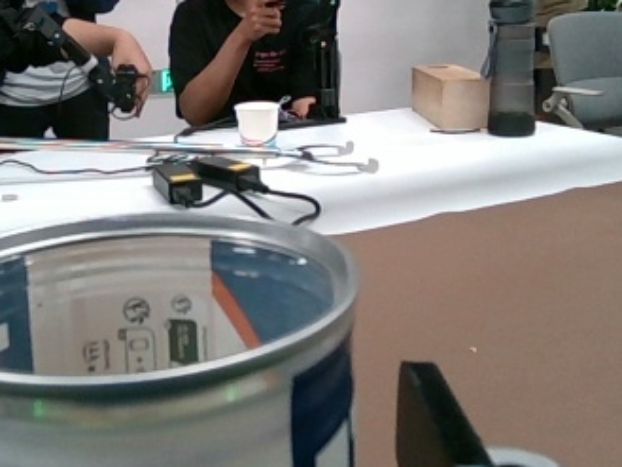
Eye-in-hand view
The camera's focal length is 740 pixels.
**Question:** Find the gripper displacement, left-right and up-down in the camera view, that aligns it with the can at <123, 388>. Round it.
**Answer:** 0 cm left, 3 cm up.

